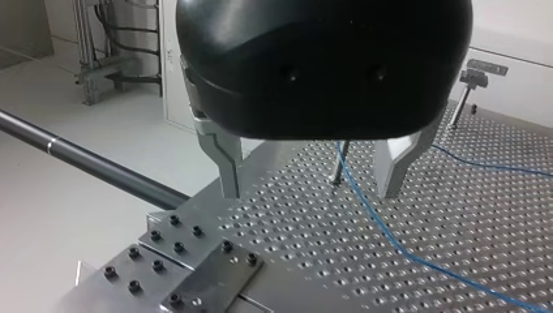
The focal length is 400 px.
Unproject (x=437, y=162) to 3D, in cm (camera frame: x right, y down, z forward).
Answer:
(25.1, -1.0, 63.8)

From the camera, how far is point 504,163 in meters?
0.666

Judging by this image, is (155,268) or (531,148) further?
(531,148)

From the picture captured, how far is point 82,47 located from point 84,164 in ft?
5.464

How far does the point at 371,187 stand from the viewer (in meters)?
0.550

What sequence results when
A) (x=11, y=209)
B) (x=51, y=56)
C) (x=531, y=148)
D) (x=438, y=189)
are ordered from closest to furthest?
(x=438, y=189) → (x=531, y=148) → (x=11, y=209) → (x=51, y=56)

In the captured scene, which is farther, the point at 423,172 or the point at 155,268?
the point at 423,172

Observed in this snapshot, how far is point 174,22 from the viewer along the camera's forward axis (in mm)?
1707

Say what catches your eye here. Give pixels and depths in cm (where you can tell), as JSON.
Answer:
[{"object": "stem", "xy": [462, 103], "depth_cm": 73.7}, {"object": "perforated table", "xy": [312, 260], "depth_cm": 41.8}, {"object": "thin upright post", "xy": [337, 174], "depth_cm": 54.2}, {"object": "blue cable", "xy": [391, 240]}, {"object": "bolted plate", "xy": [183, 274], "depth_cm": 37.8}]

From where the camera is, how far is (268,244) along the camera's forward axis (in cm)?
42.8

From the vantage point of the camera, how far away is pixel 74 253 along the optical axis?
4.182ft

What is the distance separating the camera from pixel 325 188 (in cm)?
53.3

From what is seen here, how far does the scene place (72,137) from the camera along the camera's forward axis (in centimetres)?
178.8

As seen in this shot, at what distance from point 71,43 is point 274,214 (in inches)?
95.81

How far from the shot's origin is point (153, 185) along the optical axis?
20.89 inches

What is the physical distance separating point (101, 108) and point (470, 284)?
201.2cm

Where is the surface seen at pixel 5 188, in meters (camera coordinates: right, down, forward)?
(-1.034, 0.073, 1.491)

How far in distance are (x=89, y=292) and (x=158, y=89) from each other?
6.664ft
